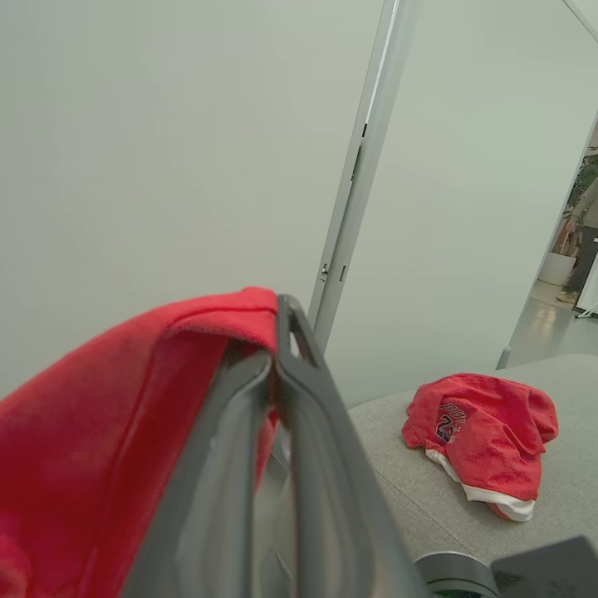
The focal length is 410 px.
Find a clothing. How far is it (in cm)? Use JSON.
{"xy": [589, 233], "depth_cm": 368.8}
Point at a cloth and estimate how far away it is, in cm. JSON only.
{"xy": [482, 418], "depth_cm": 46.3}
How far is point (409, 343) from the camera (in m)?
1.083
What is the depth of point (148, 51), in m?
0.495
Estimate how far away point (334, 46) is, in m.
0.651
